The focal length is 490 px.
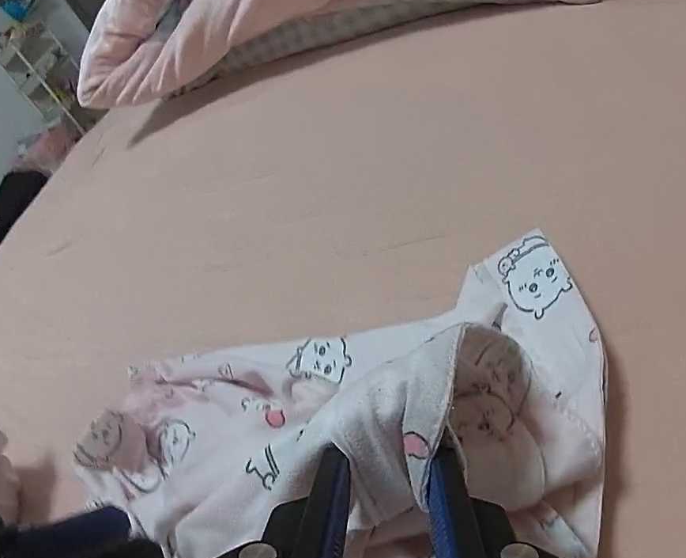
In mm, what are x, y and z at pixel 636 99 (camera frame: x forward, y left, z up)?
(307, -218, 145)

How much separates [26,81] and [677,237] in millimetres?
2824

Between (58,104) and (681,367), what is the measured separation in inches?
108.39

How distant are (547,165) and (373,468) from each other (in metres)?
0.25

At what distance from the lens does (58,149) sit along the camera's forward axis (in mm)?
1990

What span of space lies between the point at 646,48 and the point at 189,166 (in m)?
0.54

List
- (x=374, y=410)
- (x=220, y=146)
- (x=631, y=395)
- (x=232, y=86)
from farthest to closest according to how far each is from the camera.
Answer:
(x=232, y=86) → (x=220, y=146) → (x=631, y=395) → (x=374, y=410)

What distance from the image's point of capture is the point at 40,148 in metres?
1.93

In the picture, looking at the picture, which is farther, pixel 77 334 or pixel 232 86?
pixel 232 86

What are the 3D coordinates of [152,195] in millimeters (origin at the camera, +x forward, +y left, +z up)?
(606, 253, 114)

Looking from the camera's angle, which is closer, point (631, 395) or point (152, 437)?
point (631, 395)

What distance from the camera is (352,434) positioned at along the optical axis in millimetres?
128

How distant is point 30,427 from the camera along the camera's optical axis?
408 mm

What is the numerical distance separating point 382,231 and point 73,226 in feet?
2.04

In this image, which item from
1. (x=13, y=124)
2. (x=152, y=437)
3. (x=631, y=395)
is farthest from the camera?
(x=13, y=124)

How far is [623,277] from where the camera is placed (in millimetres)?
220

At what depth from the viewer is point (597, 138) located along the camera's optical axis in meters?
0.30

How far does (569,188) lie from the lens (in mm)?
278

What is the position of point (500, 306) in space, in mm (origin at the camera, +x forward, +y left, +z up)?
(228, -76, -13)

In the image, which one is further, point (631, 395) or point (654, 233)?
point (654, 233)

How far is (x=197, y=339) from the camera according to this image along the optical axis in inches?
13.85

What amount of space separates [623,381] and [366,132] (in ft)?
1.07

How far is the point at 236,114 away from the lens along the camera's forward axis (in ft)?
2.14
